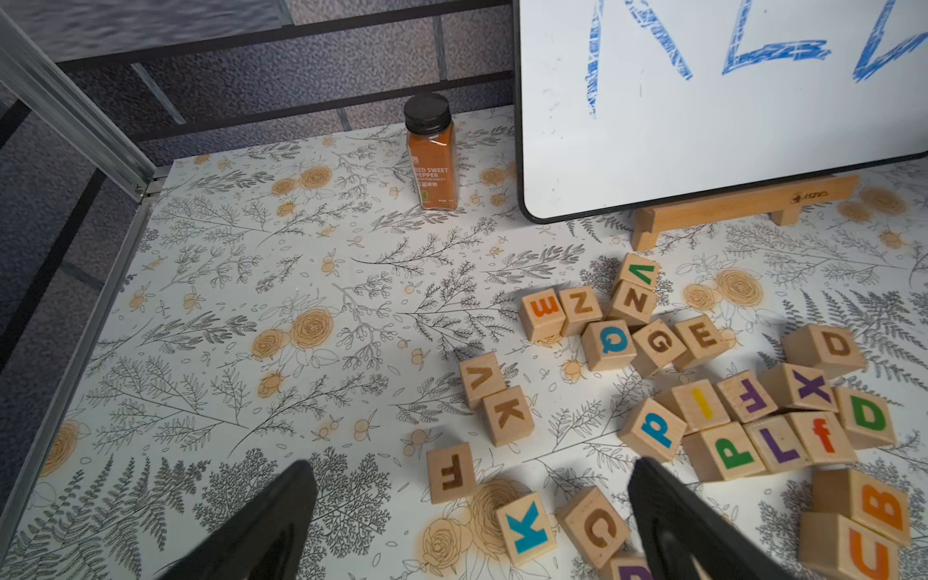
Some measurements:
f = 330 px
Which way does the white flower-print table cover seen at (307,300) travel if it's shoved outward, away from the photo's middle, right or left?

left

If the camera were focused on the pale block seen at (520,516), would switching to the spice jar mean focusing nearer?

no

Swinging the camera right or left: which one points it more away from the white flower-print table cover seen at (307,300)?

right

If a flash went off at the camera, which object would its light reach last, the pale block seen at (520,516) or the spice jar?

the spice jar

